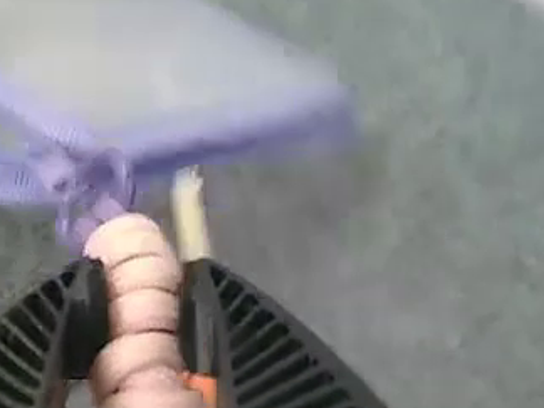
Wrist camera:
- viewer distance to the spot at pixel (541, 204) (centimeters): 43
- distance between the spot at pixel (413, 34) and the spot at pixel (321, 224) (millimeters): 154
